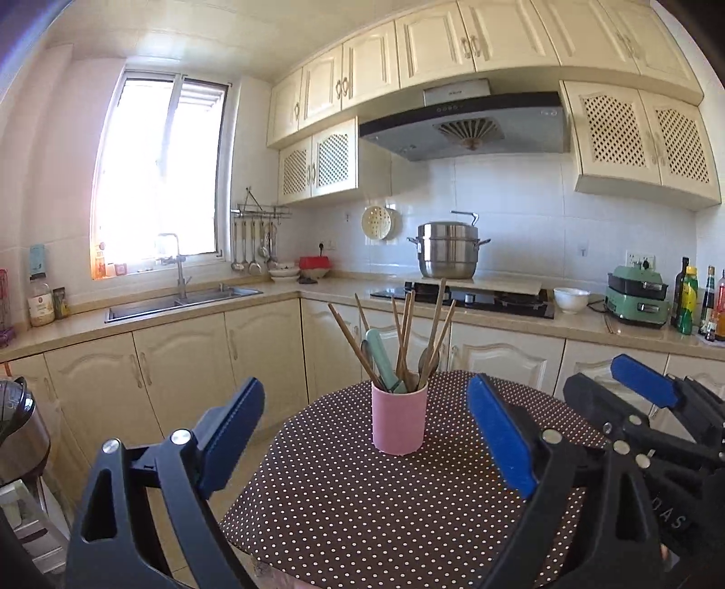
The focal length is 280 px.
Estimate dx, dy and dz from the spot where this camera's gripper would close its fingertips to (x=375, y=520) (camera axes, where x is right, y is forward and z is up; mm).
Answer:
(13, 121, -217)

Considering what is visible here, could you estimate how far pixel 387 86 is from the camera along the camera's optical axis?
1053mm

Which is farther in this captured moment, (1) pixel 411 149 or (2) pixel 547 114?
(1) pixel 411 149

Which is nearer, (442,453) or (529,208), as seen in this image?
(442,453)

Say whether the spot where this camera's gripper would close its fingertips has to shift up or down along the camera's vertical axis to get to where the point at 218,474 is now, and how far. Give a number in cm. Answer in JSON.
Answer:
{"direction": "down", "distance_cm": 1.8}

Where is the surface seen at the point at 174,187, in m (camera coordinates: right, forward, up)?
(-1.197, 1.341, 0.730)

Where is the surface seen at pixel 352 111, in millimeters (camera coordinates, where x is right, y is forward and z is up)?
(-66, 1259, 1047)

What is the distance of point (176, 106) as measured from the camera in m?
1.16

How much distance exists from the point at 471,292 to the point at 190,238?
64.74 inches

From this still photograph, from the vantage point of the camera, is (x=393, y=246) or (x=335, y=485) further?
(x=393, y=246)

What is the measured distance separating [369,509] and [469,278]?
42.40 inches

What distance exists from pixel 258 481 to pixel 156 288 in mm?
1449

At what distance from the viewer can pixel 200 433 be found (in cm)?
7.3

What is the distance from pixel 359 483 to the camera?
31.7 cm

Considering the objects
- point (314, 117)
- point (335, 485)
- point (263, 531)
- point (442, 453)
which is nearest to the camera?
point (263, 531)

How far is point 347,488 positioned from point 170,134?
6.545ft

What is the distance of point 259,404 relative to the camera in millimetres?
107

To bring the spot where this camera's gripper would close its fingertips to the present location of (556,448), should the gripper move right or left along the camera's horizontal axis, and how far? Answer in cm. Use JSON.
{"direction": "right", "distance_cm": 5.7}

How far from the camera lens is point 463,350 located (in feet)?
3.04

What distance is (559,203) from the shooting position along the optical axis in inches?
41.54

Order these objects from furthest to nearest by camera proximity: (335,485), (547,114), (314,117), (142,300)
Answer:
(314,117) > (142,300) > (547,114) > (335,485)

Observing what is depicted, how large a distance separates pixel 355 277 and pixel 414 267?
47.4 cm

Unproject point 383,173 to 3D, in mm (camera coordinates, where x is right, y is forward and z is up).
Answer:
(114, 1571, 791)

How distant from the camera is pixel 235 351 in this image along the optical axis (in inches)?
45.77

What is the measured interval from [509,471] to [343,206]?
6.562 ft

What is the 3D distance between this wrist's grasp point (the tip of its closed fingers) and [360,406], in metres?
0.42

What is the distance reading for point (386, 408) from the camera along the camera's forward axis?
36.8 centimetres
